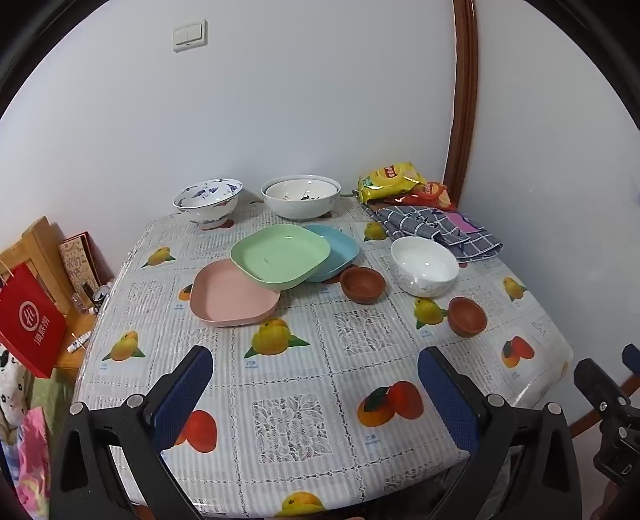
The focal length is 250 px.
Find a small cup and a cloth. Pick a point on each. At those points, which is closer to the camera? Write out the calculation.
Small cup: at (363, 284), depth ≈ 39.7 cm
Cloth: at (470, 243), depth ≈ 48.3 cm
Comparison: 39.7 < 48.3
Closer to the camera: small cup
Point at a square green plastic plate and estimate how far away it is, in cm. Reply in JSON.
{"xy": [281, 255], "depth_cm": 41.0}
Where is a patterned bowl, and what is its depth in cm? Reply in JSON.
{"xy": [214, 194], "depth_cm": 60.7}
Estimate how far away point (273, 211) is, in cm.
56.4
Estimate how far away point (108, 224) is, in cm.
57.9
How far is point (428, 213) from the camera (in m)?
0.54
